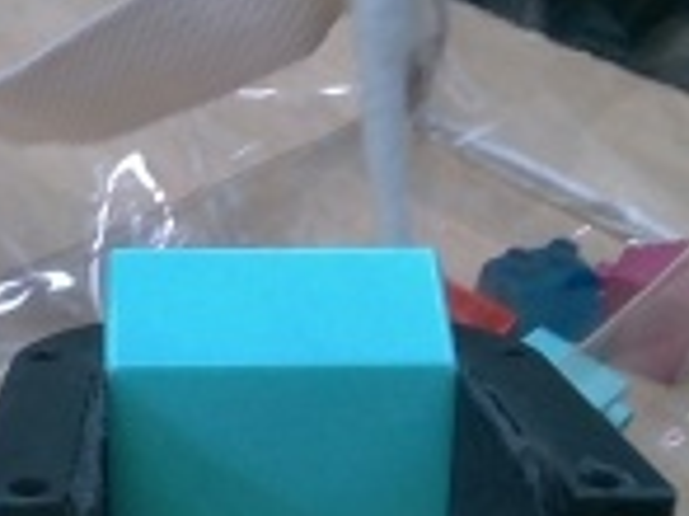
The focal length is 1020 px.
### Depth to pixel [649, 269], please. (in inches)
Depth: 12.7 inches.

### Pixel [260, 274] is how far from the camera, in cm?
About 9.8 centimetres.

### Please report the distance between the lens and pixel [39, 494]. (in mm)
I'd estimate 68 millimetres.

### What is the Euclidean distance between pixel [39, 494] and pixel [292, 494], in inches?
It's about 1.1 inches.

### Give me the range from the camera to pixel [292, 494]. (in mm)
Roughly 90 millimetres.

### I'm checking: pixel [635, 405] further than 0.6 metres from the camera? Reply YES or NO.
NO.

